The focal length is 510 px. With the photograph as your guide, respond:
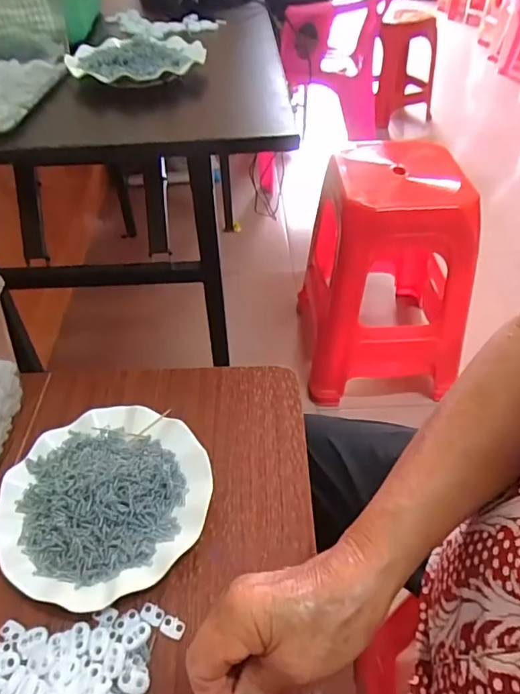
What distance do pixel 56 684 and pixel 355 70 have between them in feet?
7.232

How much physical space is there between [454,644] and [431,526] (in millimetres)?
76

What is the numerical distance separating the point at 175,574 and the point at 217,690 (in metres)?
0.163

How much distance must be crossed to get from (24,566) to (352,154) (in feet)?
3.363

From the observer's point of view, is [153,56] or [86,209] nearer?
[153,56]

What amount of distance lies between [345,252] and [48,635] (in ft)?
2.618

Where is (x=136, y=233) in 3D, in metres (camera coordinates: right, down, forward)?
(-0.464, -0.428, 1.913)

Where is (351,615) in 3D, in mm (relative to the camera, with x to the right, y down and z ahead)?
(47, 136, 260)

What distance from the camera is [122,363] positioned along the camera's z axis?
5.220 feet

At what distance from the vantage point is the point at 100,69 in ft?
2.163

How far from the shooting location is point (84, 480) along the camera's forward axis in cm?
42.9

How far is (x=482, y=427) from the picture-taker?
0.307 meters

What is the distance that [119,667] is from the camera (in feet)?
1.214

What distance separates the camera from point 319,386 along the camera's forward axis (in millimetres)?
1211

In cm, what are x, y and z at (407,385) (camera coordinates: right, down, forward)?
(34.6, 9.0, 119.4)

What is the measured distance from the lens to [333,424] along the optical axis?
0.574 meters

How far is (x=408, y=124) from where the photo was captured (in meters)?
2.531

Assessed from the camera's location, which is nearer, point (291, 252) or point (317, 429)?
point (317, 429)

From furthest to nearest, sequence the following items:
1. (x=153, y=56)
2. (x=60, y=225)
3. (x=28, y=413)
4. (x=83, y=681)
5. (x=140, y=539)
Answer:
1. (x=60, y=225)
2. (x=153, y=56)
3. (x=28, y=413)
4. (x=140, y=539)
5. (x=83, y=681)

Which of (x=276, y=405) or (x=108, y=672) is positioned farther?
(x=276, y=405)

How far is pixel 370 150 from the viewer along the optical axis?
3.761 ft

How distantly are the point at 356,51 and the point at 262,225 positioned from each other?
1150 millimetres

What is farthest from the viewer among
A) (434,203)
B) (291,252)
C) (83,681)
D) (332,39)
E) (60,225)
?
(332,39)
